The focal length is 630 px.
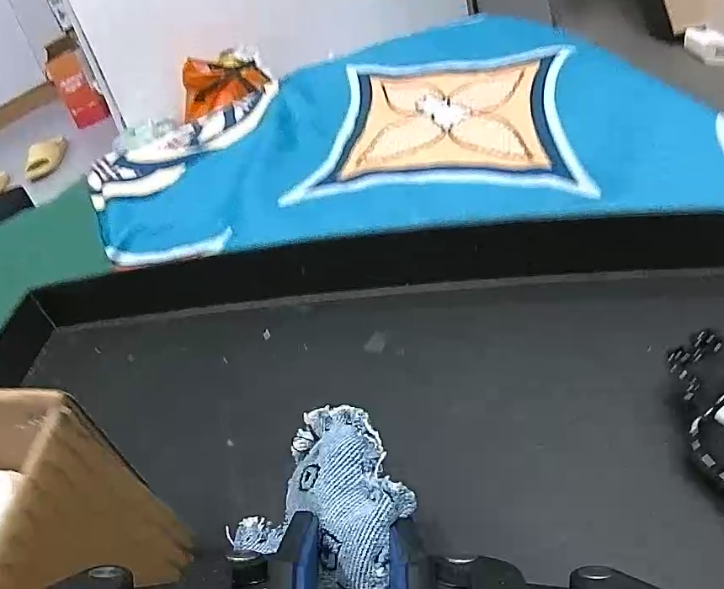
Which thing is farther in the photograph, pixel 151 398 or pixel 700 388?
pixel 151 398

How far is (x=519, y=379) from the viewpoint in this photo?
23.7 cm

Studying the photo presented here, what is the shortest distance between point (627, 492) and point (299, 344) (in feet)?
0.514

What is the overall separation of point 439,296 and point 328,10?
1299 millimetres

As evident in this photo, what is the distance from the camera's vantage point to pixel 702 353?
0.204 metres

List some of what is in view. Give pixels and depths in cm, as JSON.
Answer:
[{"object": "denim scrap", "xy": [344, 495], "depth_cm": 13.3}, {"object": "tray", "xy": [507, 361], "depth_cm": 24.5}]

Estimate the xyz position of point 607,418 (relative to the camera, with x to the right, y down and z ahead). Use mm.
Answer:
(90, 43, 214)

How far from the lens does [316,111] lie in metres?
0.458

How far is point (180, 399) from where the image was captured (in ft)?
0.917

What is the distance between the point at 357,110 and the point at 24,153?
6.085 feet

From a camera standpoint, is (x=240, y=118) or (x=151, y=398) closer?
(x=151, y=398)

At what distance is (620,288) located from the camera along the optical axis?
25.5cm

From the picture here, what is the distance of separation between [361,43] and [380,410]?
4.542ft

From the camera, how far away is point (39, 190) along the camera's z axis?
1594 mm

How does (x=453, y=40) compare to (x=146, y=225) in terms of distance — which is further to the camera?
(x=453, y=40)

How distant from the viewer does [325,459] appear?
0.139 meters

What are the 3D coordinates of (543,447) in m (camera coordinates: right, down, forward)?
(0.065, 0.054, 0.213)

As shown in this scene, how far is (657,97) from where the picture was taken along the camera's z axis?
1.208 ft
